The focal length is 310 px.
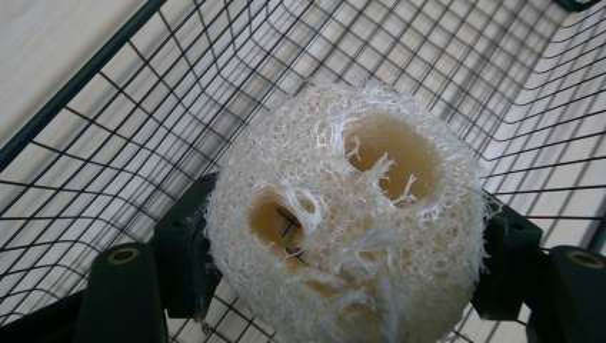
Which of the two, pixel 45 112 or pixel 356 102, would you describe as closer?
pixel 356 102

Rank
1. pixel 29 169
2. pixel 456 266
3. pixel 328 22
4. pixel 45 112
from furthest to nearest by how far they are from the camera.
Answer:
1. pixel 328 22
2. pixel 29 169
3. pixel 45 112
4. pixel 456 266

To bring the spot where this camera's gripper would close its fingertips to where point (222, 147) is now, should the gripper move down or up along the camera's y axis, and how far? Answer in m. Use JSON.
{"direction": "up", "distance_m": 0.019}

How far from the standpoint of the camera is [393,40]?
184 millimetres

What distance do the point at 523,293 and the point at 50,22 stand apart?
228mm

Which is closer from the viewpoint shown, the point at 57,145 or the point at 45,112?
the point at 45,112

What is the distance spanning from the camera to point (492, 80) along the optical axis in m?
0.189

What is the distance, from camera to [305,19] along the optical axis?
0.179 m

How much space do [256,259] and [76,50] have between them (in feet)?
0.567

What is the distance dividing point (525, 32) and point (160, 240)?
24.1cm

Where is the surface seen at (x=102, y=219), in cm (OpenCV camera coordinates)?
(-9.7, 2.4, 15.0)

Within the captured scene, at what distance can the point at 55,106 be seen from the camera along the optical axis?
3.26 inches

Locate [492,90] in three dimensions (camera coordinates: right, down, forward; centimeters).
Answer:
(11.7, -4.9, 18.9)

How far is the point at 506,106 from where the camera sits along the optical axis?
0.188 m

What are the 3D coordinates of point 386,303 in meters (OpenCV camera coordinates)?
(0.014, 0.021, 0.049)

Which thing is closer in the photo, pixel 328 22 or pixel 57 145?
pixel 57 145

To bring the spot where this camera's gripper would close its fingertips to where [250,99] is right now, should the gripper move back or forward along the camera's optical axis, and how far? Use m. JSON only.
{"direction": "forward", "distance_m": 0.056}

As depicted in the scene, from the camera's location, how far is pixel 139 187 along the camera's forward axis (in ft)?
0.505

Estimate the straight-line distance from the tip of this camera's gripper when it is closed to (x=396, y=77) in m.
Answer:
0.102

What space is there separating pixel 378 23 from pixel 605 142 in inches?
6.35

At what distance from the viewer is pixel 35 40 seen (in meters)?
0.158

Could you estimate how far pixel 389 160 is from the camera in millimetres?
60

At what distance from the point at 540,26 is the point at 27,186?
279 mm

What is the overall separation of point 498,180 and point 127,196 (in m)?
0.204

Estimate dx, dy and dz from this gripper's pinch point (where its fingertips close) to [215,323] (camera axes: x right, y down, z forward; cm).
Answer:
(-5.3, 6.8, 3.8)

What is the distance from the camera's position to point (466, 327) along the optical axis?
167mm

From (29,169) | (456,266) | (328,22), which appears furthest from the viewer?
(328,22)
